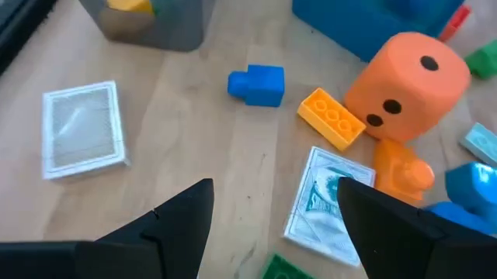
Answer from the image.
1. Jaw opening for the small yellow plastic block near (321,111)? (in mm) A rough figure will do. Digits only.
36
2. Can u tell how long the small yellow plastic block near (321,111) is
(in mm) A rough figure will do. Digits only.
65
